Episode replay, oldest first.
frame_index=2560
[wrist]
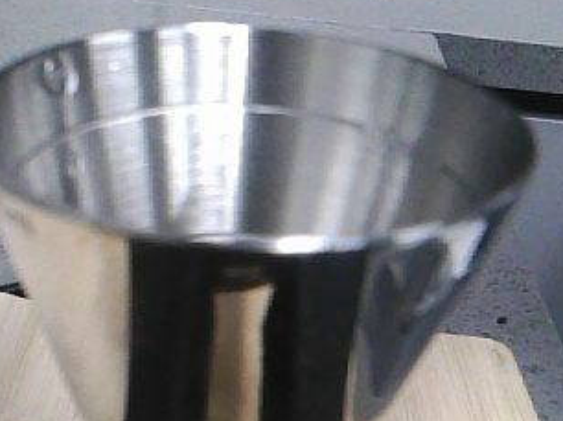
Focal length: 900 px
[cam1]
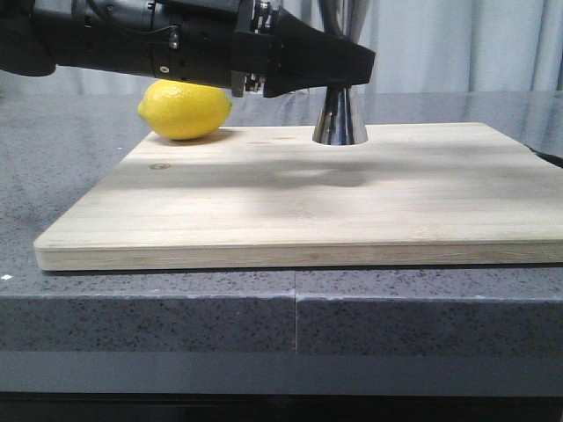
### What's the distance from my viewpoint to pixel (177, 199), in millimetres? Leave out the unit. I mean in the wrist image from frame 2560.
103

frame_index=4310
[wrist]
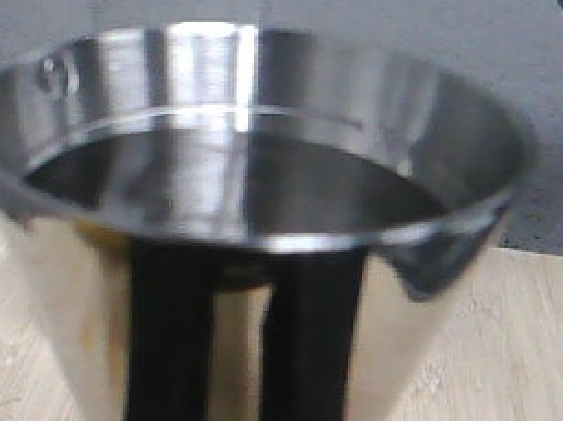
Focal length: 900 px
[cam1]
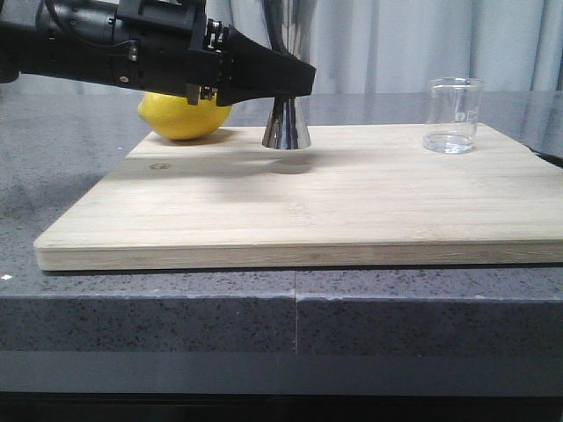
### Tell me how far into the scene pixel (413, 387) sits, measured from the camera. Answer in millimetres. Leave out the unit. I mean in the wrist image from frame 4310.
262

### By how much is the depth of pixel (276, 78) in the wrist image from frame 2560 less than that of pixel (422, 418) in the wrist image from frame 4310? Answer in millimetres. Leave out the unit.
151

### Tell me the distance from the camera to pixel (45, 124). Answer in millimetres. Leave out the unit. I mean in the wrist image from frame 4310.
93

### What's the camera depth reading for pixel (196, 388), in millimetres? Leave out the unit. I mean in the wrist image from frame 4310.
68

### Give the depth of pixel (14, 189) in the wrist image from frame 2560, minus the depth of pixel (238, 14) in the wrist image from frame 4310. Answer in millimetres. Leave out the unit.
-549

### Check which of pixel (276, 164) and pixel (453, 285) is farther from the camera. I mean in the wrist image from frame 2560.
pixel (276, 164)

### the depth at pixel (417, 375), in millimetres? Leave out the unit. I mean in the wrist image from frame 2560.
294

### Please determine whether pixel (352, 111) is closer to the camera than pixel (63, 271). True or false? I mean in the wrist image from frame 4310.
False.

